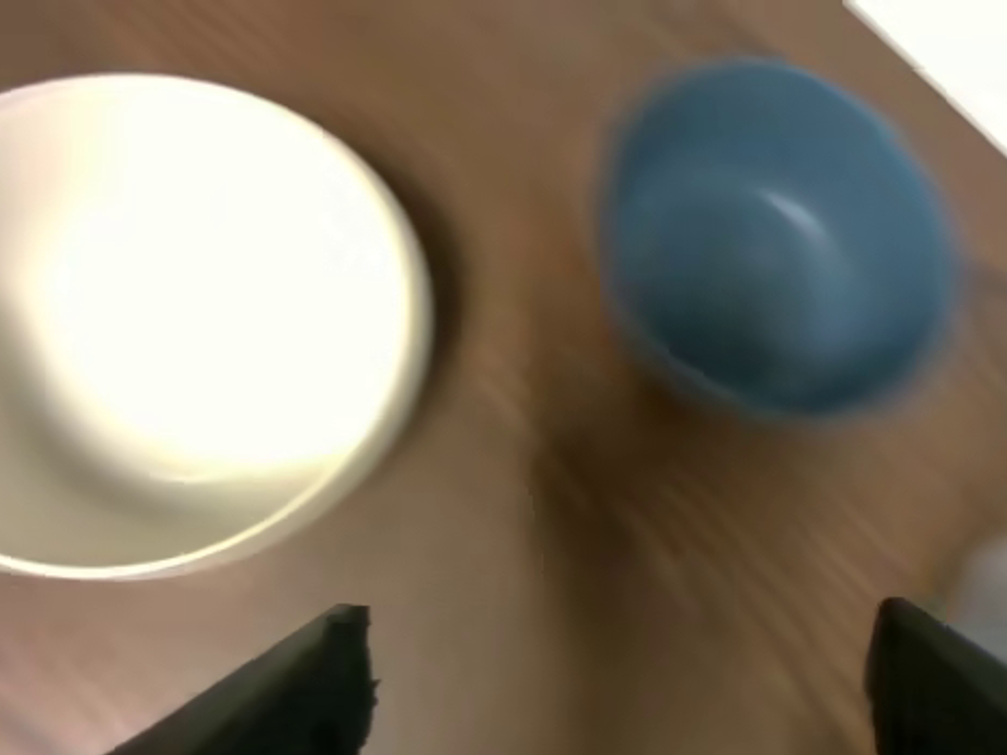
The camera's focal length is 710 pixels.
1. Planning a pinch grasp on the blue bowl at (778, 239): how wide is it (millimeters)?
162 mm
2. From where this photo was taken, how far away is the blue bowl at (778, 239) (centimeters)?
37.0 cm
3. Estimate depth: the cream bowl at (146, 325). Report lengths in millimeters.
279 mm
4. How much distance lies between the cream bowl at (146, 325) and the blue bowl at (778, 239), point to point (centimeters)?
29.5 cm
